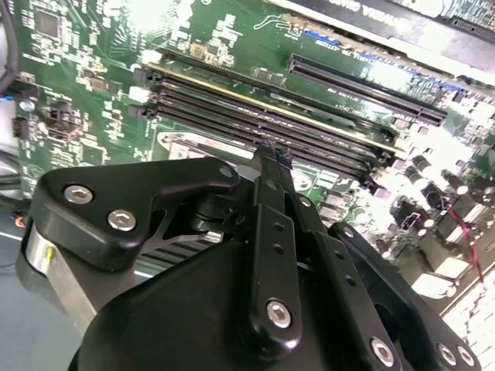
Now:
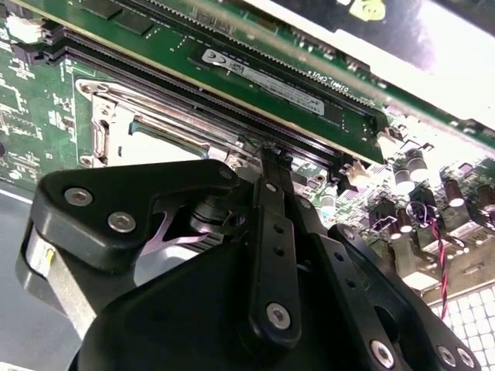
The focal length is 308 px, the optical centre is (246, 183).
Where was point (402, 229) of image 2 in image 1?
[426, 224]
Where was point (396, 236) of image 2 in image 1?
[422, 232]
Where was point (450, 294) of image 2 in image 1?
[484, 270]
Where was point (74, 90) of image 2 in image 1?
[154, 142]
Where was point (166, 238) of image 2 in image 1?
on the gripper
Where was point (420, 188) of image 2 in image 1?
[431, 187]
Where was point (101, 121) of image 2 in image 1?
hidden
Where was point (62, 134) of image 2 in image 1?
hidden
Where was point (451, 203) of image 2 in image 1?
[458, 191]
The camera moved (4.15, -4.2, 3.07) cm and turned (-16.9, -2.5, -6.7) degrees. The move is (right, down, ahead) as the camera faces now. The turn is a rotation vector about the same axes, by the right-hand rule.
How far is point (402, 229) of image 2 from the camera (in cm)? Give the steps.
Match in image 1: (426, 224)
Lens distortion: small
Without the rotation = (426, 224) rotated by (16.9, 2.5, 6.7) degrees = (443, 155)
Shift in y = 155 − 229 = -74 px
Pixels from centre = 155 − 183 = -28 px
Depth = (focal length × move down − pixels from centre × move ahead) / shift = (308 × (-4.2) − (-28) × 3.07) / (-74) = (-1293.6 − (-85.96)) / (-74) = -1207.64 / (-74) = 16.3 cm
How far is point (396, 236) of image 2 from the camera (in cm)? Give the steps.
Match in image 1: (422, 232)
Lens distortion: small
Without the rotation = (422, 232) rotated by (16.9, 2.5, 6.7) degrees = (436, 162)
Shift in y = 162 − 236 = -74 px
Pixels from centre = 162 − 183 = -21 px
Depth = (focal length × move down − pixels from centre × move ahead) / shift = (308 × (-4.2) − (-21) × 3.07) / (-74) = (-1293.6 − (-64.47)) / (-74) = -1229.13 / (-74) = 16.6 cm
